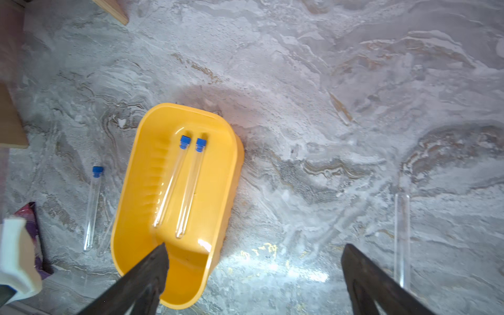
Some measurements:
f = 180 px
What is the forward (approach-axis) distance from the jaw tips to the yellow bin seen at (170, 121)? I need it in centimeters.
22.1
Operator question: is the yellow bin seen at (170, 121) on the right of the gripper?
no
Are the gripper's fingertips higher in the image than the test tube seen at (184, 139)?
no
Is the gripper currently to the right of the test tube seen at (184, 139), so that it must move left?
yes
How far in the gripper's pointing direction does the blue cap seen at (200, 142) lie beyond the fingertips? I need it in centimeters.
20.5
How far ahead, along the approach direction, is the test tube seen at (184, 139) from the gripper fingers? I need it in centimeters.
21.5
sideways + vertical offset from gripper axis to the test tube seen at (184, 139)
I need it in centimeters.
left: 11.7; down: 2.4
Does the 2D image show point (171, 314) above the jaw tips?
no
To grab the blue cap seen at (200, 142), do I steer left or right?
left
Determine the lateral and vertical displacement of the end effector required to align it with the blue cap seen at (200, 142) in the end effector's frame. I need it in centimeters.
left: 8.8; down: 2.6
